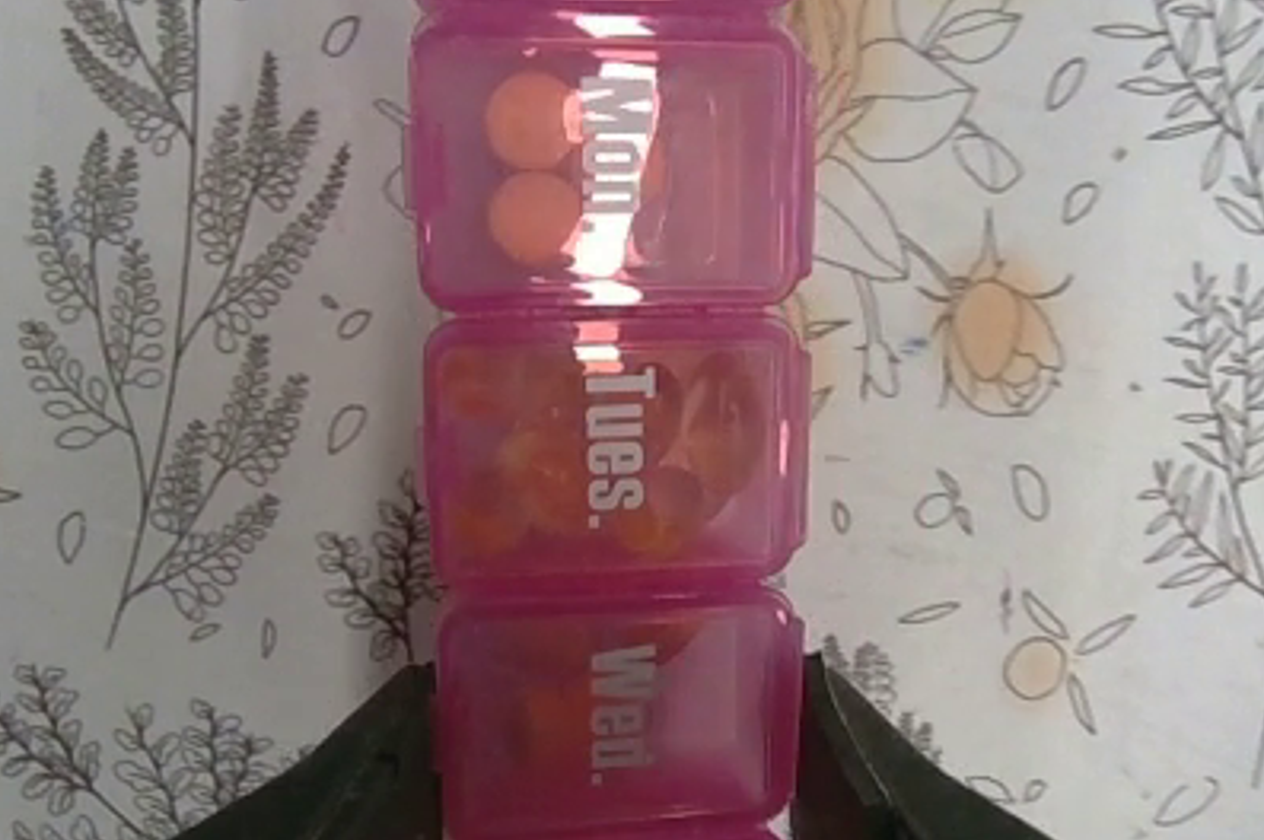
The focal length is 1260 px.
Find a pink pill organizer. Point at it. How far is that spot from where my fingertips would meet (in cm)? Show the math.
Where the fingertips would meet: at (623, 697), depth ≈ 14.9 cm
Pink pill organizer: at (616, 714), depth ≈ 13.2 cm
Ahead = object depth - fingertip depth = 13.2 - 14.9 = -1.7 cm
Right of the fingertips ≈ -0.1 cm
Down from the fingertips ≈ 0.0 cm
Straight-line distance = √(ahead² + right² + down²) = √((-1.7)² + (-0.1)² + 0.0²) = 1.7 cm
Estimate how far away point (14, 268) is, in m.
0.150
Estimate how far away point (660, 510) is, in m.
0.129
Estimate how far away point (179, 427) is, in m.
0.156
